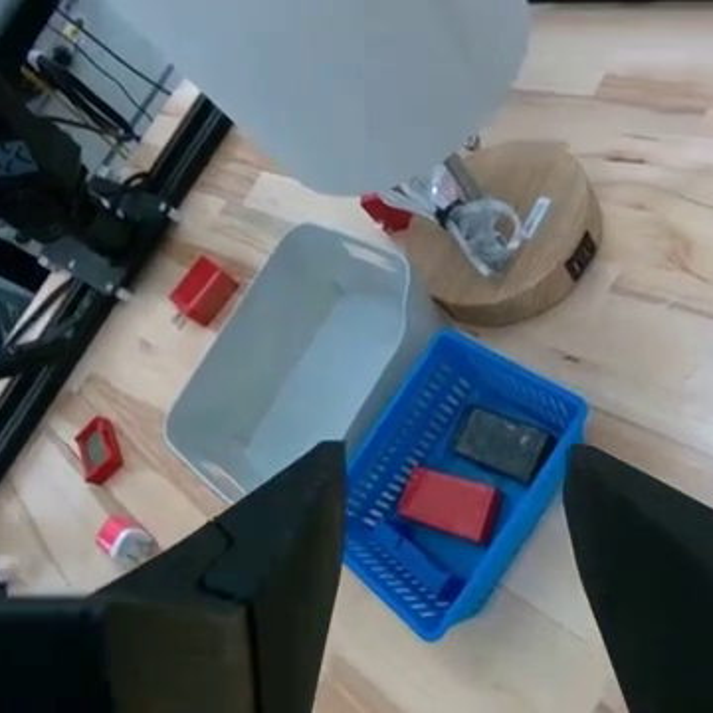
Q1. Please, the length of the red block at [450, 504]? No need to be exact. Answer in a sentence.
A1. I'd say 6 cm.

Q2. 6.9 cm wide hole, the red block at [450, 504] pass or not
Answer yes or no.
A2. Yes.

